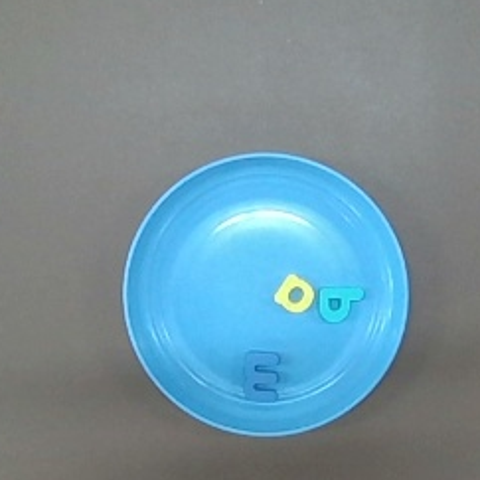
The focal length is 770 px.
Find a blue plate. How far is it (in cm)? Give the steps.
Location: (265, 279)
Endpoints: (125, 294), (407, 294)
Apparent span = 407 - 125 = 282 px
Actual span ≈ 19.6 cm
Depth = focal length · actual span / apparent span = 770 · 19.6 / 282 = 53.5 cm
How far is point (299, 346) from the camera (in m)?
0.553
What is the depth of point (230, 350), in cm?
55.5
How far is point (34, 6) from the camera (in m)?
0.528
